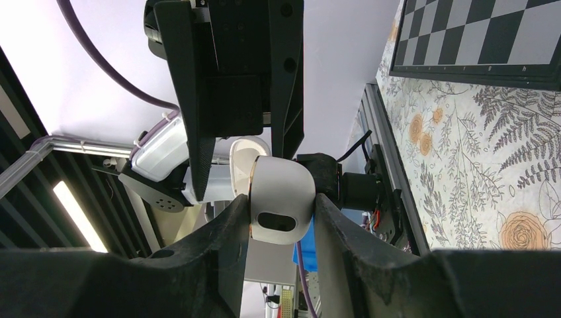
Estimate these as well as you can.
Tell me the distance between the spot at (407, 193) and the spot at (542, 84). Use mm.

The distance is about 249 mm.

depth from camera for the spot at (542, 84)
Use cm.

The camera is 17.2 cm from the spot at (542, 84).

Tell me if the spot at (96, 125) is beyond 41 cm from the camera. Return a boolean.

true

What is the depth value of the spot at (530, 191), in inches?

Maybe 7.8 in.

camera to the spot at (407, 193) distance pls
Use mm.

Roughly 403 mm.

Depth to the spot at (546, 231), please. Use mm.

Roughly 182 mm from the viewpoint.

